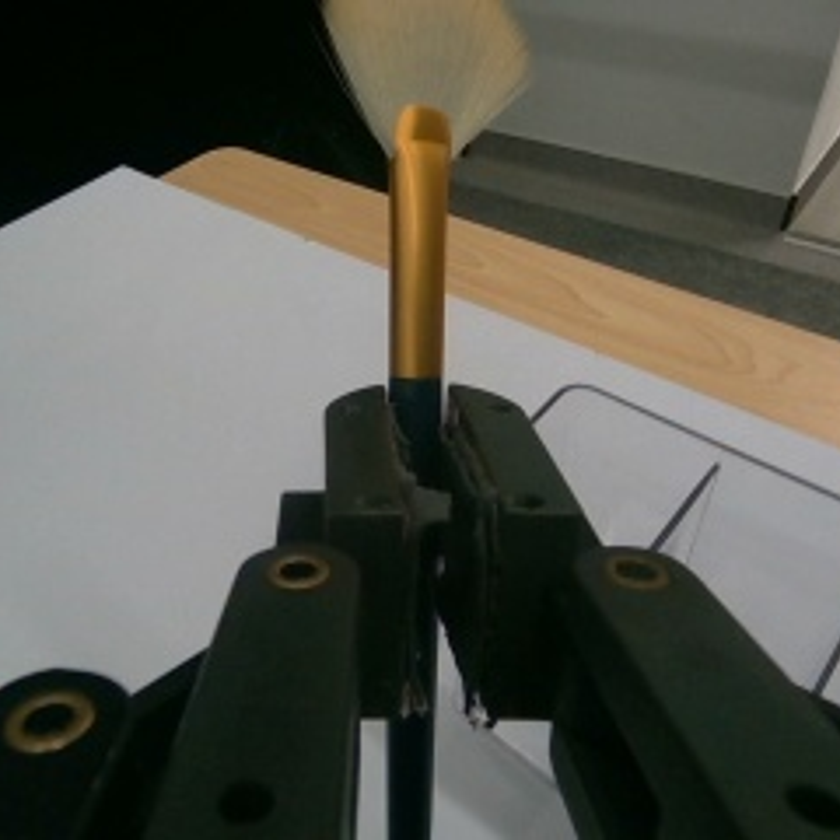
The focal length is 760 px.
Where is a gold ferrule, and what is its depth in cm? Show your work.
Location: (421, 138)
Edges: (412, 376), (421, 107)
Size in the image = sqrt((421 - 412)**2 + (376 - 107)**2) = 269 px
Physical size ~ 3.4 cm
Depth = focal length * physical size / size in the image = 760 * 3.4 / 269 = 9.6 cm
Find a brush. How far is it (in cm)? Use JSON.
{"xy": [432, 54], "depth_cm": 9.6}
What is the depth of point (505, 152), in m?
1.87
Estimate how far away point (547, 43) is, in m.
1.63
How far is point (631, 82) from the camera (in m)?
1.56
